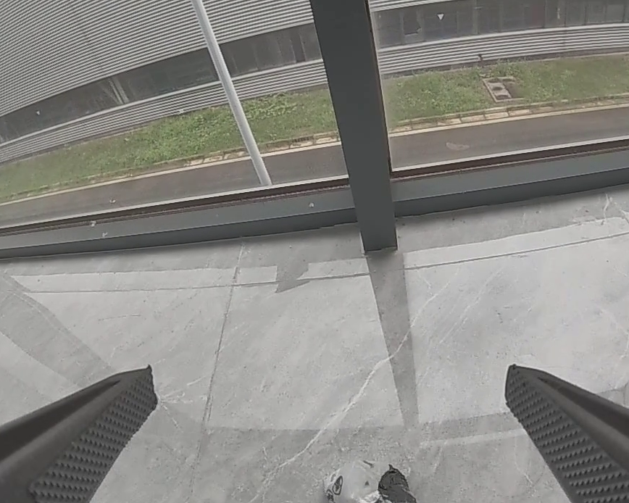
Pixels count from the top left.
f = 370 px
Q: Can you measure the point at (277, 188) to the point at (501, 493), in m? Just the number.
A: 0.679
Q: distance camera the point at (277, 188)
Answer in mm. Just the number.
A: 810
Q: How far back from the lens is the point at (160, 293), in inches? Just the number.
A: 30.9
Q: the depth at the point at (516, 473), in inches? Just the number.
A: 17.0
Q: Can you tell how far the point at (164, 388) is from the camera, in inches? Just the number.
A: 25.3
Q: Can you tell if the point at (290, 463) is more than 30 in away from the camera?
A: No
